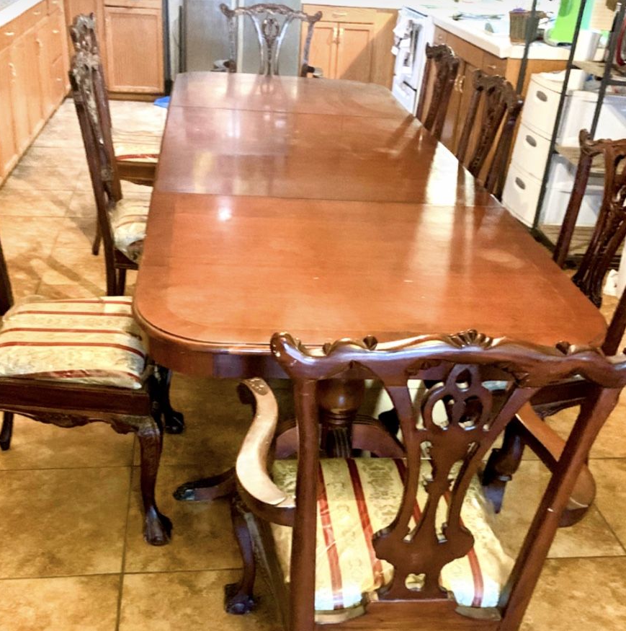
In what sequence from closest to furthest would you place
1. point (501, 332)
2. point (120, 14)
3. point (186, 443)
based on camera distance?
point (501, 332) < point (186, 443) < point (120, 14)

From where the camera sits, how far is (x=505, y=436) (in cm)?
186

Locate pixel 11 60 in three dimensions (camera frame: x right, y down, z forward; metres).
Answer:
(-1.65, -1.38, 4.21)

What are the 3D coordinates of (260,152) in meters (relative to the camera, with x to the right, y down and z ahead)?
(-0.16, -0.49, 2.33)

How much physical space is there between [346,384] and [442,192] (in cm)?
78

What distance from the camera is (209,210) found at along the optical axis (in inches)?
72.4

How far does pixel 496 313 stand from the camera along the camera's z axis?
146 centimetres

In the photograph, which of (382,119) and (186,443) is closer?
(186,443)

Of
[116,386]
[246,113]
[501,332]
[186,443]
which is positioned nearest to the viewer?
[501,332]

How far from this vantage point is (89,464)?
214cm

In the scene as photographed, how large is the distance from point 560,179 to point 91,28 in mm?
2215

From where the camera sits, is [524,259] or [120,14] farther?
[120,14]

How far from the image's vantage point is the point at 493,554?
1284 millimetres

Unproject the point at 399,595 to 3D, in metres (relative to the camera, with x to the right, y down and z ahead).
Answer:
(0.14, 0.45, 1.19)

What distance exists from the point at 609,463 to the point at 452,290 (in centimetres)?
110

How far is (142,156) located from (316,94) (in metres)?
0.76

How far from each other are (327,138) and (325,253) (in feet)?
3.30

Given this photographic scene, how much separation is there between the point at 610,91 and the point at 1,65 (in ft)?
9.99

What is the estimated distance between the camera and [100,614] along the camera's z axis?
1.67 metres

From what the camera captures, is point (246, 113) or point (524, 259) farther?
point (246, 113)

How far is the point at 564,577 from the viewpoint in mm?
1861

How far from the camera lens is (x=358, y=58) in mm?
6194

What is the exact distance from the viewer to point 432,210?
6.55 ft
